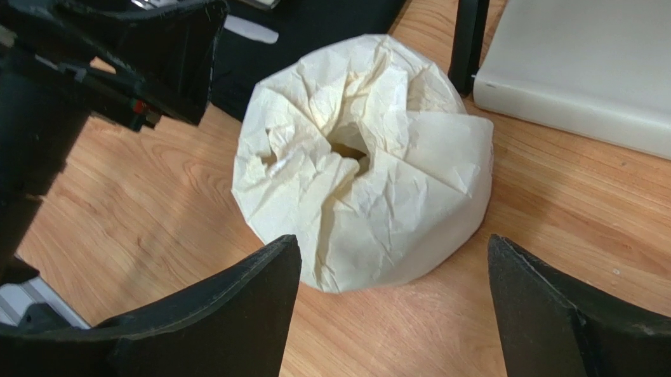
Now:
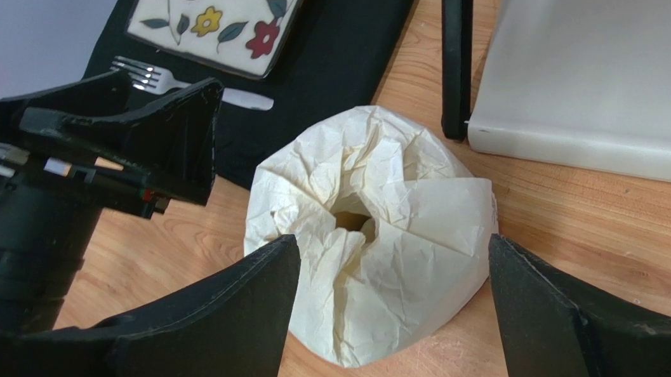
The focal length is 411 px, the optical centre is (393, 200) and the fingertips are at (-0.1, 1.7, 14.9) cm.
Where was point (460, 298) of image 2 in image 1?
[445, 244]
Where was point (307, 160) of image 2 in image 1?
[309, 83]
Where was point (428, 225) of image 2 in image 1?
[425, 157]
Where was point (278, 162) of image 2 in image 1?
[278, 83]
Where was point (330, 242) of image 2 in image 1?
[323, 166]
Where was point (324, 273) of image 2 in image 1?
[314, 196]
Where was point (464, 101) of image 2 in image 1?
[474, 55]
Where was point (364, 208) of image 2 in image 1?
[361, 141]
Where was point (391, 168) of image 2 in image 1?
[394, 97]
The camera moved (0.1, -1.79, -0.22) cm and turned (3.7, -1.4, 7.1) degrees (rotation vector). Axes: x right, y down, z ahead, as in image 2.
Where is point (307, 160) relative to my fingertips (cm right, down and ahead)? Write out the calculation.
In image 1: (309, 83)
Lens distortion: small
Without the rotation = (309, 83) rotated by (-3.7, 1.4, -7.1) degrees = (309, 122)
Shift in y = 122 - 160 = -38 px
Pixels from centre = 122 - 200 = -78 px
Depth = (focal length × move down - pixels from centre × move ahead) / shift = (411 × (-1.79) - (-78) × (-0.22)) / (-38) = (-735.69 - 17.16) / (-38) = -752.85 / (-38) = 19.8 cm
Right of the camera = (x - centre x) × depth / focal length = (307 - 393) × 19.8 / 411 = -4.1 cm
Down from the camera = (y - centre y) × depth / focal length = (160 - 200) × 19.8 / 411 = -1.9 cm
From the fingertips = (right, down, depth) - fingertips = (-4.1, -1.9, 19.8) - (-0.1, 1.7, 14.9) = (-4.0, -3.6, 4.9) cm
Would closing now pinch that exact spot? no
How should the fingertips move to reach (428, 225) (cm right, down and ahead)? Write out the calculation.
In image 1: (425, 157)
Lens distortion: small
Without the rotation = (425, 157) rotated by (-3.7, 1.4, -7.1) degrees = (431, 179)
Shift in y = 179 - 225 = -46 px
Pixels from centre = 179 - 200 = -21 px
Depth = (focal length × move down - pixels from centre × move ahead) / shift = (411 × (-1.79) - (-21) × (-0.22)) / (-46) = (-735.69 - 4.62) / (-46) = -740.31 / (-46) = 16.1 cm
Right of the camera = (x - centre x) × depth / focal length = (428 - 393) × 16.1 / 411 = 1.4 cm
Down from the camera = (y - centre y) × depth / focal length = (225 - 200) × 16.1 / 411 = 1.0 cm
From the fingertips = (right, down, depth) - fingertips = (1.4, 1.0, 16.1) - (-0.1, 1.7, 14.9) = (1.5, -0.7, 1.2) cm
Would closing now pinch that exact spot? maybe
